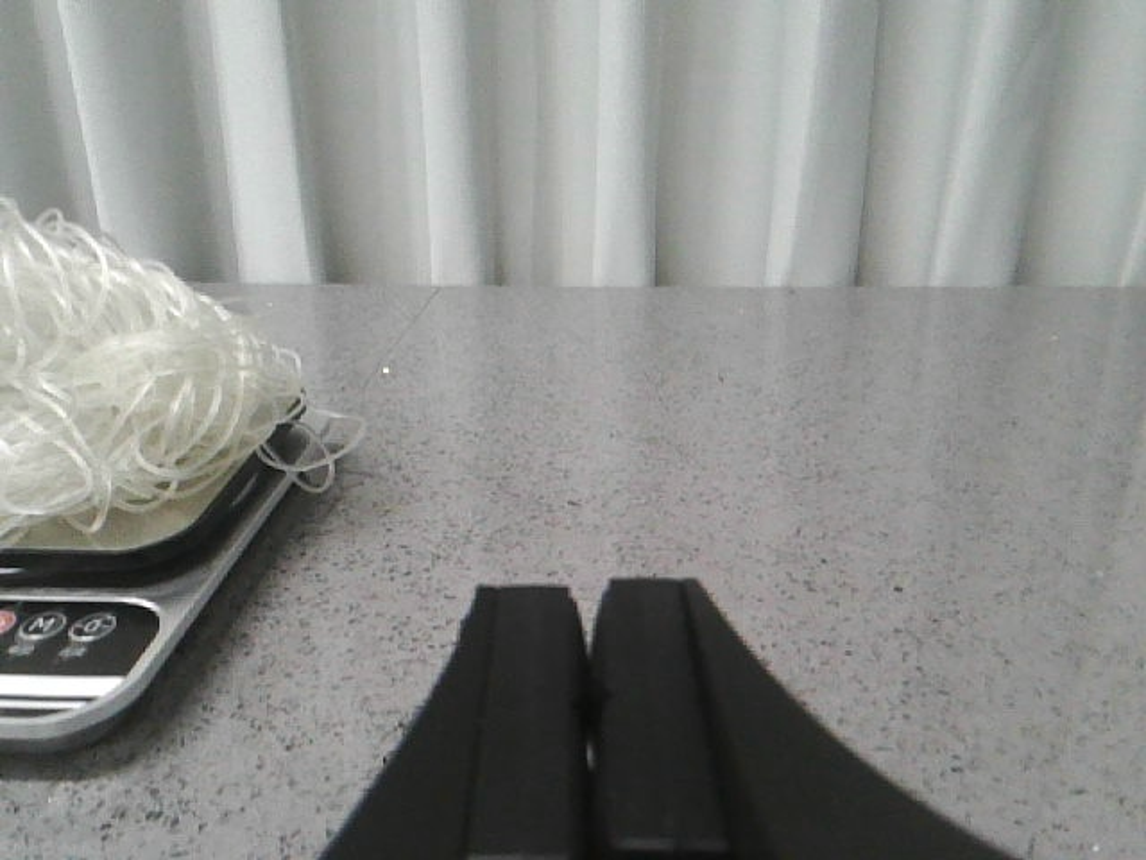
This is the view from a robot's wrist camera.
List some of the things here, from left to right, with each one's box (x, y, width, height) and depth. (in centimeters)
1. white curtain: [0, 0, 1146, 285]; 69.2 cm
2. silver kitchen scale: [0, 421, 328, 330]; 25.7 cm
3. white noodle bundle: [0, 197, 304, 349]; 28.6 cm

